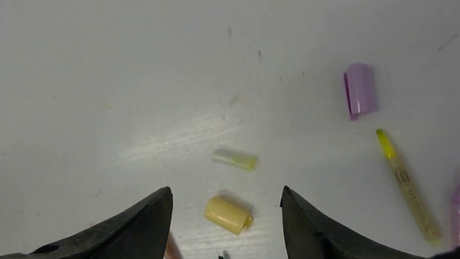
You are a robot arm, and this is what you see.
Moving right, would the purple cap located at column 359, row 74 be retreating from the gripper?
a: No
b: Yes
b: Yes
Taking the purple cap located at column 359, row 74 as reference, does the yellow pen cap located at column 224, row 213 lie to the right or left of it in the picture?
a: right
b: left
b: left
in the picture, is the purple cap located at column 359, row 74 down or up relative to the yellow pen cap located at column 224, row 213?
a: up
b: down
a: up
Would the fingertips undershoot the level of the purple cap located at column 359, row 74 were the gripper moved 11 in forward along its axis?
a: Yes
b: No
b: No
